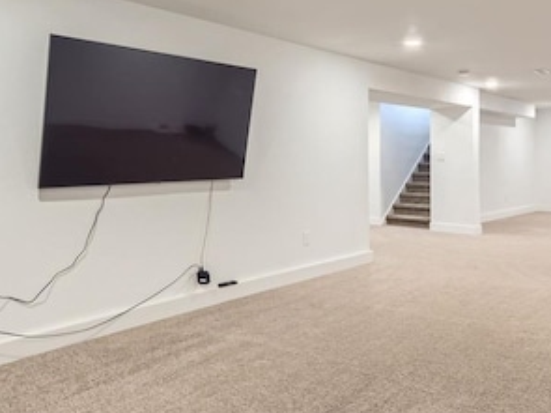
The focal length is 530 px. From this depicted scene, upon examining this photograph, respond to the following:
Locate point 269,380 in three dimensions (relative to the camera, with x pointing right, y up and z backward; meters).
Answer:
(-0.02, -0.96, -3.06)

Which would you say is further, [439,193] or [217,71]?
[439,193]

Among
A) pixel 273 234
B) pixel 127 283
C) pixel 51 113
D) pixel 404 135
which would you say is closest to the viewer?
pixel 51 113

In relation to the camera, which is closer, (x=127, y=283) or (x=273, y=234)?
(x=127, y=283)

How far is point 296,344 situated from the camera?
3613mm

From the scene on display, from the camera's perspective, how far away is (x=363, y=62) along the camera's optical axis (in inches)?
235

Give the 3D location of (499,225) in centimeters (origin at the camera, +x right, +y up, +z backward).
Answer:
(412, -34, -946)

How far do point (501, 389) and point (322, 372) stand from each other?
99 cm

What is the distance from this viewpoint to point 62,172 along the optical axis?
353 cm

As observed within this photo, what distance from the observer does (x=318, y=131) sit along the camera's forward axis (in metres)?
5.47

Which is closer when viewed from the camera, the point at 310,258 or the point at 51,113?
the point at 51,113

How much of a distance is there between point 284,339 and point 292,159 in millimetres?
2024

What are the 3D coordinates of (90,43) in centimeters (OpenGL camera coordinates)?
(-116, 104, -348)

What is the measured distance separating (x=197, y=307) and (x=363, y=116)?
288 centimetres

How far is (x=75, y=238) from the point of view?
3.74 m

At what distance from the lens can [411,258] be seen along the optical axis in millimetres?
6534

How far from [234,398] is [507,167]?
370 inches

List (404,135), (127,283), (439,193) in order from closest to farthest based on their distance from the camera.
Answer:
(127,283) < (439,193) < (404,135)

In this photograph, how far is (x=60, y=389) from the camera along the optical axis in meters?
3.05

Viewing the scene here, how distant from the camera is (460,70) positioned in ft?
21.7

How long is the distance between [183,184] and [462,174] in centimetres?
555

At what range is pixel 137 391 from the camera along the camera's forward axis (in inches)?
118

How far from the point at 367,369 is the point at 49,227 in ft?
7.22
